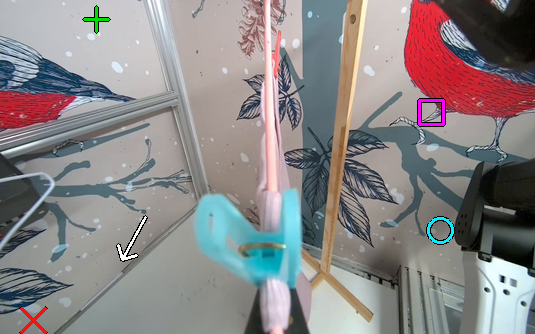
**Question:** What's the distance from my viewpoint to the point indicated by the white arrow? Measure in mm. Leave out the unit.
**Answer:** 642

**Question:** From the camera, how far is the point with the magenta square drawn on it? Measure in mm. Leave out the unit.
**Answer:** 385

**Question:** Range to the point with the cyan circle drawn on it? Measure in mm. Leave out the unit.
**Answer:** 478

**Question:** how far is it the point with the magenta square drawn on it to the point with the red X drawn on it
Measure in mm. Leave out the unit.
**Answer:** 970

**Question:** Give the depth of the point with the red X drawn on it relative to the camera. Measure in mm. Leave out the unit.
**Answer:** 482

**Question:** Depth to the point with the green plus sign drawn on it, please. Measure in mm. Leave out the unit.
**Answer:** 469

